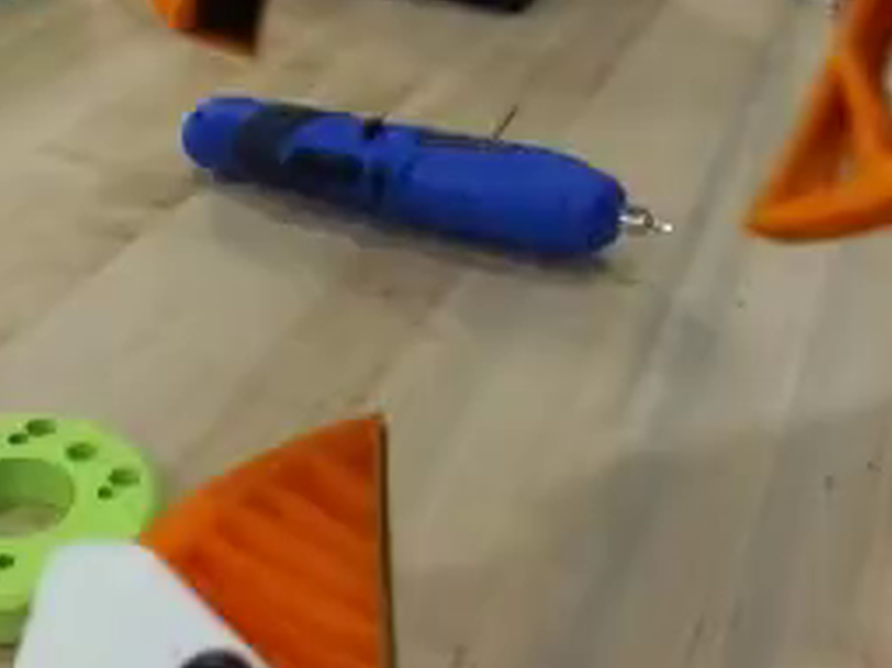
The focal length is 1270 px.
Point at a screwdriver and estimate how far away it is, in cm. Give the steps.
Location: (411, 166)
Edges: (183, 136), (658, 225)
Size in pixels = sqrt((658 - 183)^2 + (225 - 136)^2) = 483 px
Real size: about 23.0 cm
Distance = focal length * real size / size in pixels = 1270 * 23.0 / 483 = 60.5 cm
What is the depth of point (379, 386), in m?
0.49
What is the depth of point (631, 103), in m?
0.73
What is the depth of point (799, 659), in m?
0.39
